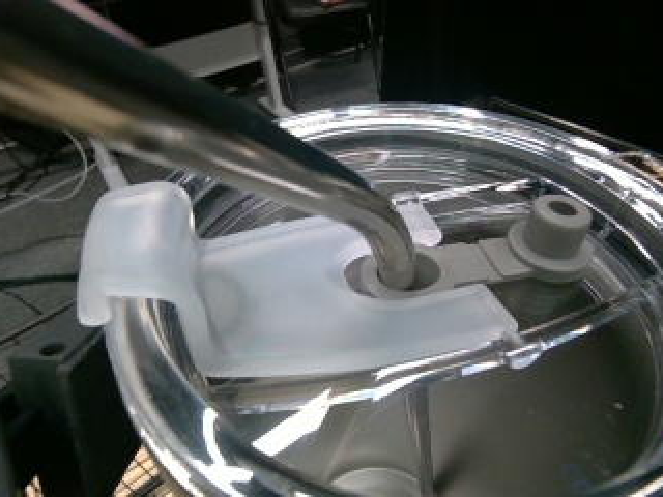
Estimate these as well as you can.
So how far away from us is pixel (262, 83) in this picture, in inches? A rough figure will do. 94 inches
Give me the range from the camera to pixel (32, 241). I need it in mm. 1594 millimetres
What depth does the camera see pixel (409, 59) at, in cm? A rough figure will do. 135 centimetres
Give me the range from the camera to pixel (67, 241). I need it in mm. 1576 millimetres
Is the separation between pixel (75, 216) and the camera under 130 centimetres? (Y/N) N
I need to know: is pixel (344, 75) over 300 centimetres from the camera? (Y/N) N
